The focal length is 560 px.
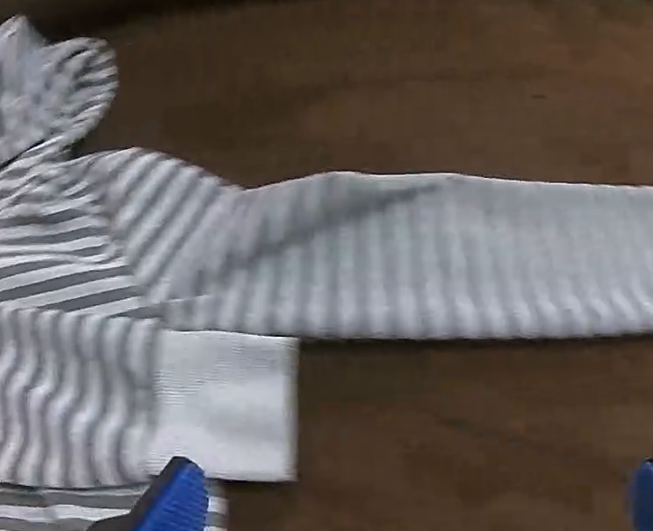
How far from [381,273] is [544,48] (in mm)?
313

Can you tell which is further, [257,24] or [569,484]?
[257,24]

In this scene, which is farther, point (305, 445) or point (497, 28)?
point (497, 28)

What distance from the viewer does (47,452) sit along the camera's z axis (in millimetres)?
287

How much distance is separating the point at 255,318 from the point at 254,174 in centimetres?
13.5

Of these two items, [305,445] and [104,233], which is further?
[104,233]

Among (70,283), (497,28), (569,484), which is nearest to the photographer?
(569,484)

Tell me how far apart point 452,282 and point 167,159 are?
0.24 m

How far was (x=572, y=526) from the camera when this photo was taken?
262 mm

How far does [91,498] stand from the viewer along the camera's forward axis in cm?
28.1

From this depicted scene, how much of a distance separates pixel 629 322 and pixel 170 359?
289 millimetres

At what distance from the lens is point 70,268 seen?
37.2cm

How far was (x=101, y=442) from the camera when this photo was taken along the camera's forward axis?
285 mm

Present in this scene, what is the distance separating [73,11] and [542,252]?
0.55m

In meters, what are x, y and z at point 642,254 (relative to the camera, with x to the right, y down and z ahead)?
(0.222, -0.011, 0.348)

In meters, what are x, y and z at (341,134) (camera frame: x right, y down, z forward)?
(0.011, -0.106, 0.443)

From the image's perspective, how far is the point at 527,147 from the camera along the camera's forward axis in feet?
1.38

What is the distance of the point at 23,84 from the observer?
1.575 ft

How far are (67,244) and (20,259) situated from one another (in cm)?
4.0

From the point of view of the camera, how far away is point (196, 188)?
40.7 centimetres

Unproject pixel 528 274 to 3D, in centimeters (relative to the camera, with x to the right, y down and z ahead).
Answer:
(13.3, 0.5, 35.1)

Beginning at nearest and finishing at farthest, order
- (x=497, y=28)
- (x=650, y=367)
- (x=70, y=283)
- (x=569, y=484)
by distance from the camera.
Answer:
(x=569, y=484) < (x=650, y=367) < (x=70, y=283) < (x=497, y=28)

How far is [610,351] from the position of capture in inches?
12.50
